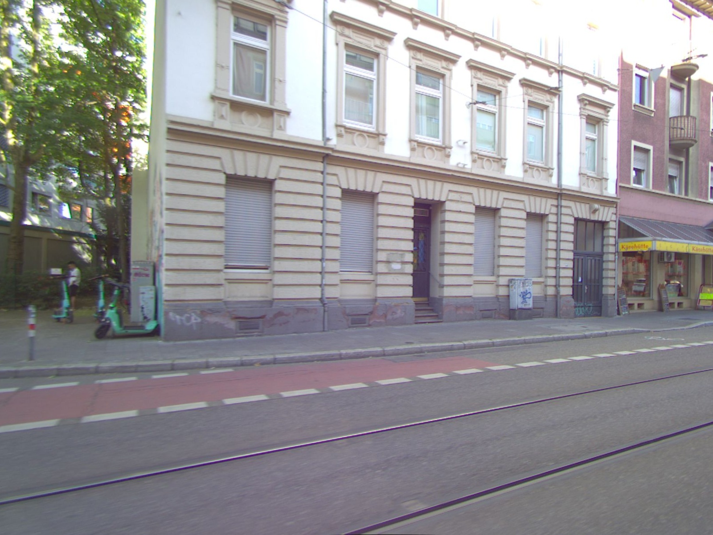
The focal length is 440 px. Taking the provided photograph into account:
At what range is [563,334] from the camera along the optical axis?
11.0 meters

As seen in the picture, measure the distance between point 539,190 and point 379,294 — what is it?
7.11 metres

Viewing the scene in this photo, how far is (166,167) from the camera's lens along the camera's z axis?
31.2 feet

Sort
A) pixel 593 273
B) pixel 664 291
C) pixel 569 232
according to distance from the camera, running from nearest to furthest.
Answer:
1. pixel 569 232
2. pixel 593 273
3. pixel 664 291

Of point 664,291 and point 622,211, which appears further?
point 664,291

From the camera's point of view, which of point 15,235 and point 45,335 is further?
point 15,235

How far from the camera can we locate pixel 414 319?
12.4 m

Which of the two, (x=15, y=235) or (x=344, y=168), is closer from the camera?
(x=344, y=168)

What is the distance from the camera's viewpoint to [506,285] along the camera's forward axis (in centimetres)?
1407

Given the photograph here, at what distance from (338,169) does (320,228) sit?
158cm

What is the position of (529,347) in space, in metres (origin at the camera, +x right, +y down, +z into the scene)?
(3.67, 1.63, 9.05)

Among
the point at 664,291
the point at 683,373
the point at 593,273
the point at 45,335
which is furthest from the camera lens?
the point at 664,291

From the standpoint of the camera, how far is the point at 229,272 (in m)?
10.2

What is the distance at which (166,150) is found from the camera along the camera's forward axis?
9575 mm

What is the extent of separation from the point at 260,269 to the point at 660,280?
1728cm

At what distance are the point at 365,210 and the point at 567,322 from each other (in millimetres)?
6828

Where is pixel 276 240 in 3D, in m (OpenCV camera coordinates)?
(-1.89, -0.61, 10.57)

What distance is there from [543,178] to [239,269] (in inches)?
418

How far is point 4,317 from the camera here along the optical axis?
13.0 meters

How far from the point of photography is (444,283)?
12997mm

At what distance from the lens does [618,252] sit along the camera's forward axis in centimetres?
1688

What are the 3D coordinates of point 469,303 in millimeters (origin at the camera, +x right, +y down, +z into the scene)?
(3468, 1060, 13313)

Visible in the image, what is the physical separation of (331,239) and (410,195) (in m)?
2.79
